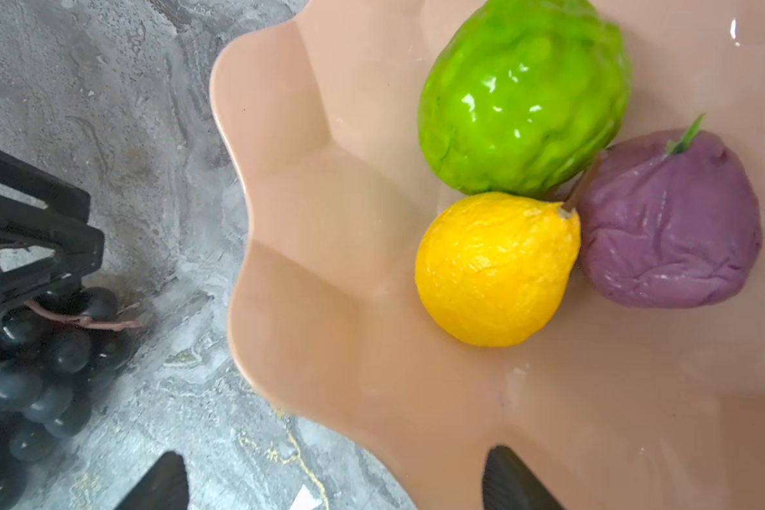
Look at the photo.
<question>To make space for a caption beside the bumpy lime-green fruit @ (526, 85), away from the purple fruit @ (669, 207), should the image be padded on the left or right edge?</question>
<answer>left</answer>
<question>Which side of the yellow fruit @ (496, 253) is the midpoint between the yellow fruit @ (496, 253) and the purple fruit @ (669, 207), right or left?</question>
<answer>right</answer>
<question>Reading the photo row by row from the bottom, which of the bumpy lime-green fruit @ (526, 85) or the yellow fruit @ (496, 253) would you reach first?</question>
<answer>the yellow fruit</answer>
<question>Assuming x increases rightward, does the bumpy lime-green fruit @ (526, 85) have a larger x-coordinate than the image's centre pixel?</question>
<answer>yes</answer>
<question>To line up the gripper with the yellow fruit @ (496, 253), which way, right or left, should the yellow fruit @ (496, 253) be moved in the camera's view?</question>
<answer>left</answer>
